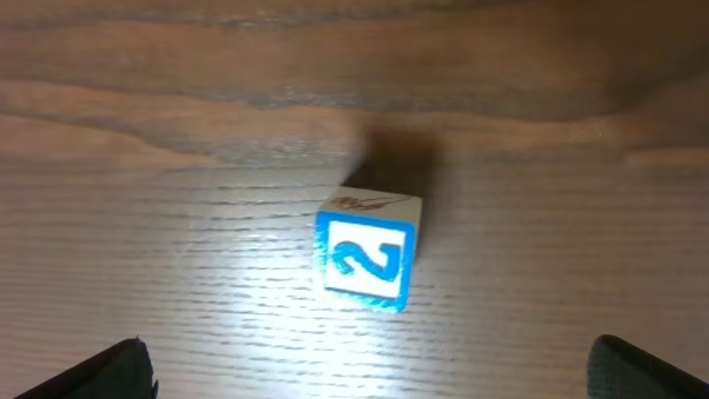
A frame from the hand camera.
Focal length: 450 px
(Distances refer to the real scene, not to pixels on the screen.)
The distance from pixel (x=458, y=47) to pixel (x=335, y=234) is 6.9 centimetres.
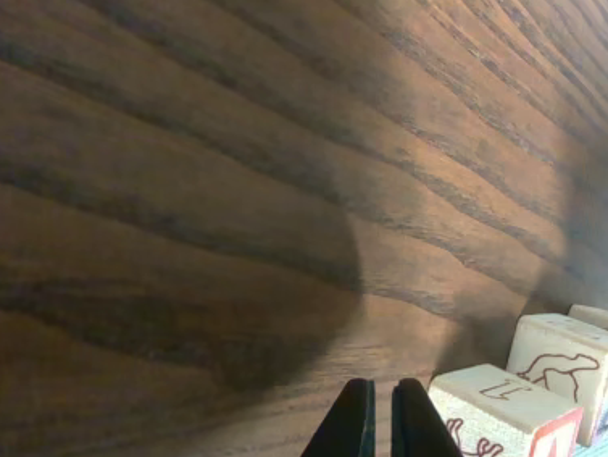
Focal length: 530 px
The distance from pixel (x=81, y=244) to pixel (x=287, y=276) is 3.6 centimetres.
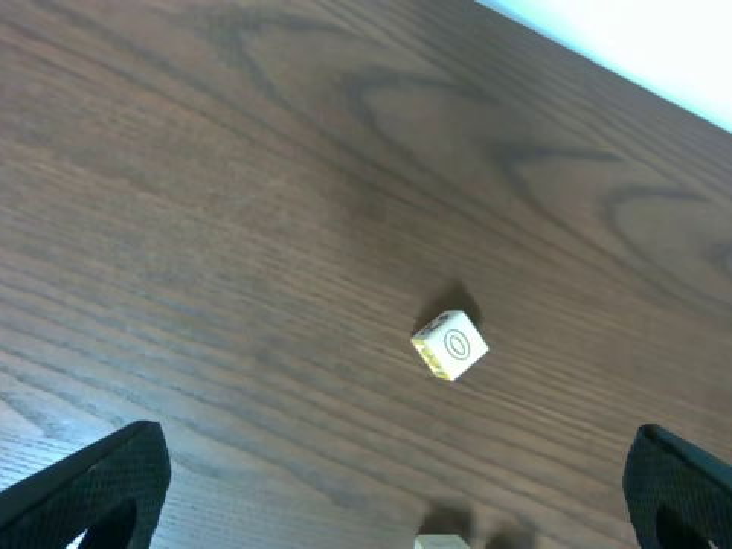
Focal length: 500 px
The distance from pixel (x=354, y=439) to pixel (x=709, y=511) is 25.0 centimetres.
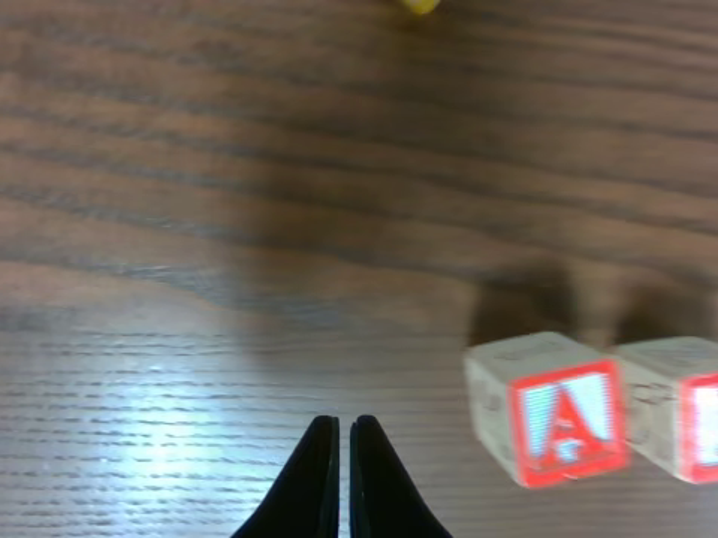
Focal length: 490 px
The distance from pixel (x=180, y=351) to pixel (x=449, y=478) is 9.2 centimetres.
